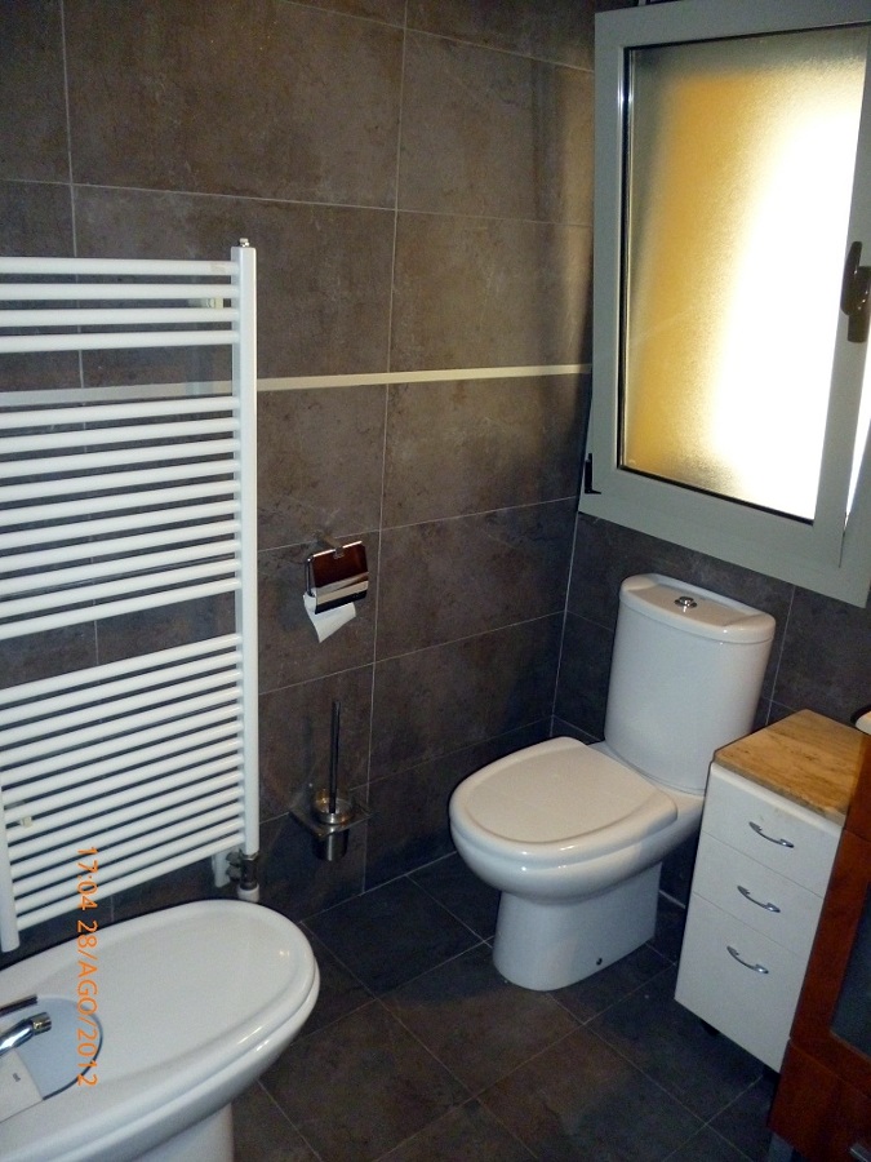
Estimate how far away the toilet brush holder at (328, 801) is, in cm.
201.4
